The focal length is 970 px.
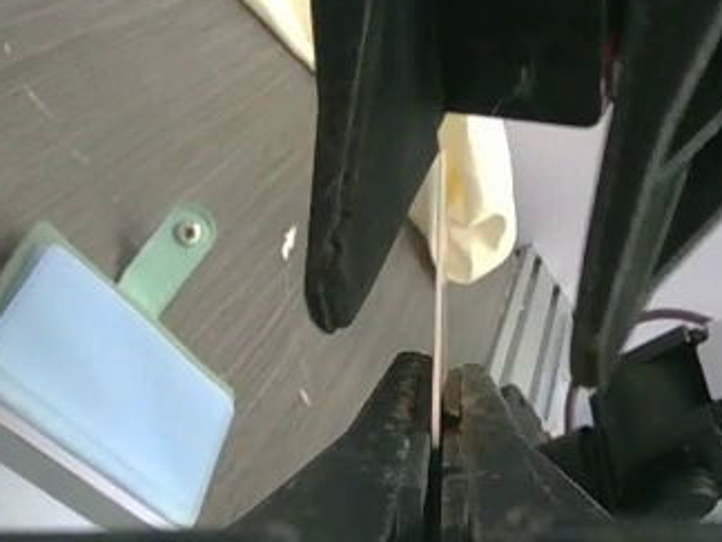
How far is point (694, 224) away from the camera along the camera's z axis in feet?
0.631

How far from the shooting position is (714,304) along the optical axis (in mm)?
792

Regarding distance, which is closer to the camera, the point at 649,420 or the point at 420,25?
the point at 420,25

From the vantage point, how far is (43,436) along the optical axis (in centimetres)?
30.2

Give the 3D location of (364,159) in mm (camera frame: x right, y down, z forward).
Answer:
(1, -21, 183)

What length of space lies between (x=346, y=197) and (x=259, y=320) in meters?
0.277

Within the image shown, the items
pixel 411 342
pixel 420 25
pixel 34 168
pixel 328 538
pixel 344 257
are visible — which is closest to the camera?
pixel 328 538

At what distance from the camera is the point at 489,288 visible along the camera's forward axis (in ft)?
2.274

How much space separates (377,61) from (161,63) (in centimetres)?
32.4

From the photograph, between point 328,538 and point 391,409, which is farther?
point 391,409

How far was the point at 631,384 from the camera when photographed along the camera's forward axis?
1.589 ft

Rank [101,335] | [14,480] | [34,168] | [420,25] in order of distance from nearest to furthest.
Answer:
1. [420,25]
2. [14,480]
3. [101,335]
4. [34,168]

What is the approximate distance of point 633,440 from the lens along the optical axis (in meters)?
0.469

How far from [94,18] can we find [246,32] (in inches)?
5.20

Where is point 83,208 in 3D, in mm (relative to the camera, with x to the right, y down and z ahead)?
(-108, -25, 389)

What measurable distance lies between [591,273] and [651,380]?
0.342 meters

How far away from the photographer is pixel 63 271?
0.337 metres

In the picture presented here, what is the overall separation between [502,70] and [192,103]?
29.5 cm

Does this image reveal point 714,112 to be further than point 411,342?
No

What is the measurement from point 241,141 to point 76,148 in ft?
0.402

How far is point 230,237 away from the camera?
461 mm

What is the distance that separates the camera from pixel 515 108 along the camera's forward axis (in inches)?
8.85

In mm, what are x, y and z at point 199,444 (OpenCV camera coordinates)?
(-57, 62, 354)
